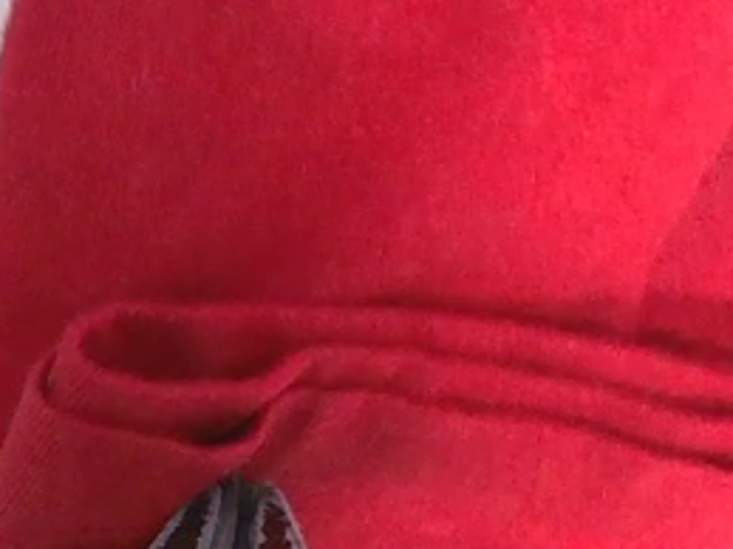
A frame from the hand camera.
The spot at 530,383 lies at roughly 16.0 cm from the camera.
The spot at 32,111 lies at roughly 11.9 cm from the camera.
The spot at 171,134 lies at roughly 12.6 cm from the camera.
